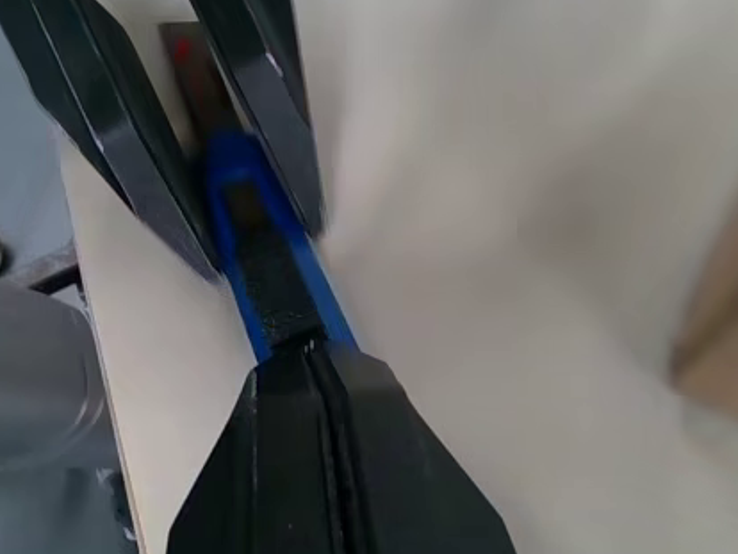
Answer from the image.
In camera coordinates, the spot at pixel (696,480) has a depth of 10.0 cm.
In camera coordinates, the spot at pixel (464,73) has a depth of 13.6 cm.
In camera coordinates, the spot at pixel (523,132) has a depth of 12.9 cm.
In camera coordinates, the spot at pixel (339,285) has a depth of 11.7 cm.
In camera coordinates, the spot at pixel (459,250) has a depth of 11.9 cm.
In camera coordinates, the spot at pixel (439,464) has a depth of 7.1 cm.
